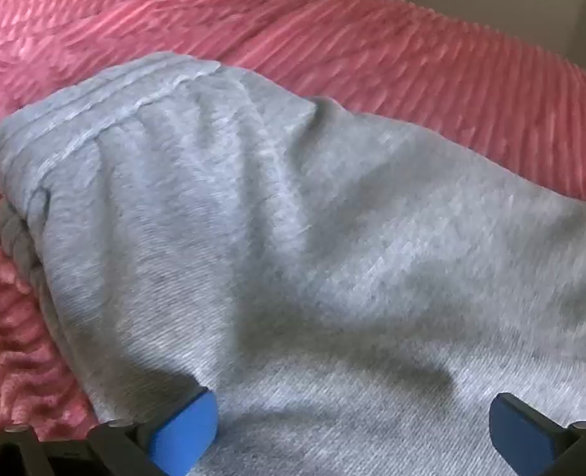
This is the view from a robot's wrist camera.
Q: Report the depth difference of the pink ribbed bedspread at pixel (414, 47) with respect to the grey pants at pixel (299, 245). Give it in millimeters.
A: 216 mm
Q: Report the depth difference of the gathered waistband at pixel (94, 117) with respect to point (31, 448). Give it in millimeters.
A: 132 mm
Q: Report the depth difference of point (50, 99) with respect to point (153, 313). Give it in millimeters.
A: 47 mm
Q: How far from the camera would you say point (314, 221) is (millimeters)?
A: 217 mm
